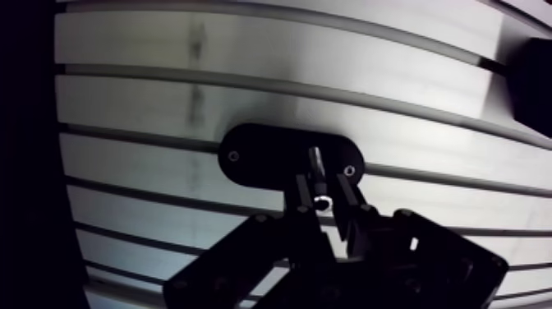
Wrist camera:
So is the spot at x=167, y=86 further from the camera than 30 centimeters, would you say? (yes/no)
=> No.
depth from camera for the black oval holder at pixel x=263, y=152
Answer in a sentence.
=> It's roughly 21.5 centimeters from the lens.
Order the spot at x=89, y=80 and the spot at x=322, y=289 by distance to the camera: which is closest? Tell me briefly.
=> The spot at x=322, y=289, I think.
